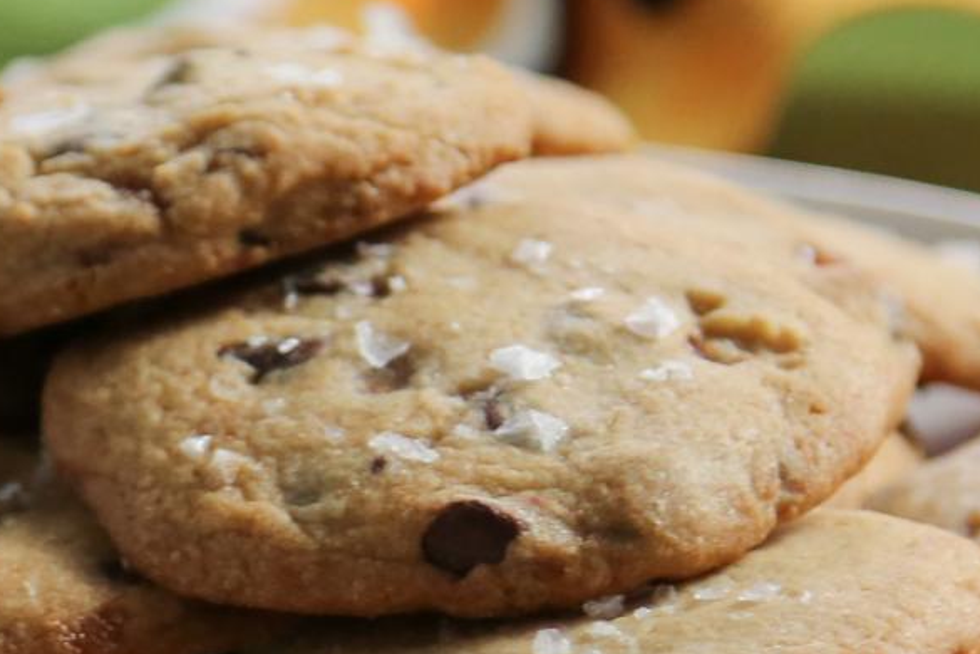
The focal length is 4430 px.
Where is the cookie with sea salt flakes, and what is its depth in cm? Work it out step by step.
Location: (490, 403)
Edges: (66, 467), (902, 337)
Span in the image = √((902 − 66)² + (467 − 337)²) = 846 px
Real span ≈ 7.2 cm
Depth = focal length × real span ÷ span in the image = 4430 × 7.2 ÷ 846 = 37.7 cm
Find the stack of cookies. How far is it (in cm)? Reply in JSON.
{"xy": [471, 554], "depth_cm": 36.3}
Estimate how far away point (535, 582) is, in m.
0.363
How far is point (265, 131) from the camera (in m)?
0.382
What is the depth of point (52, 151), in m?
0.387
